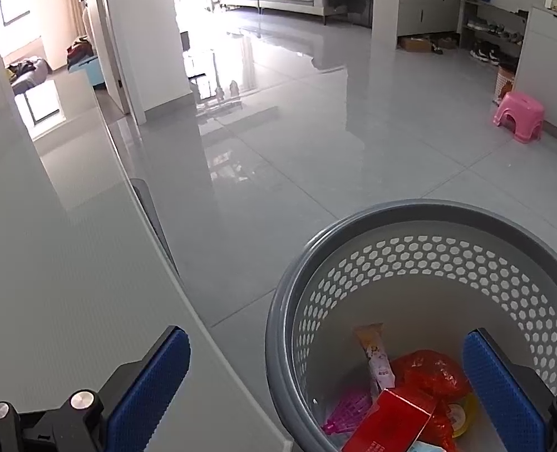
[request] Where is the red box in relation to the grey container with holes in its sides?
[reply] inside the container
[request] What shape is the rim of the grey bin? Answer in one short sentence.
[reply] The rim is round.
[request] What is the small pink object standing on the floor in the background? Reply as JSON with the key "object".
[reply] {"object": "stool"}
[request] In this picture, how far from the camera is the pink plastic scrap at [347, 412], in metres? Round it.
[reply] ~0.4 meters
